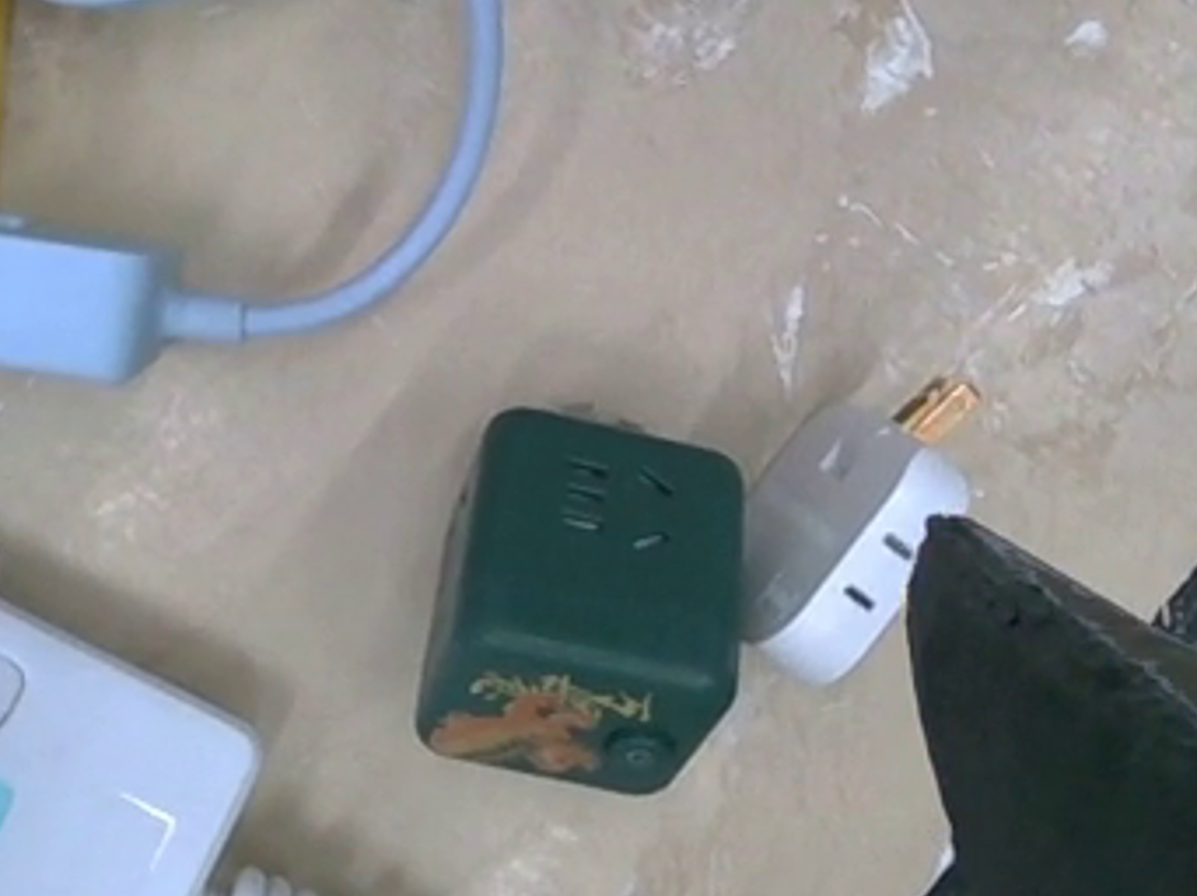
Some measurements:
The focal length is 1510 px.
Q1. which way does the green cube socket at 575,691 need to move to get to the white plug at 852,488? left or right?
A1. Right

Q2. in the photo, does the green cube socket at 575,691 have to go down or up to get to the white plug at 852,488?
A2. Up

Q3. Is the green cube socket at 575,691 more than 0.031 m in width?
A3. Yes

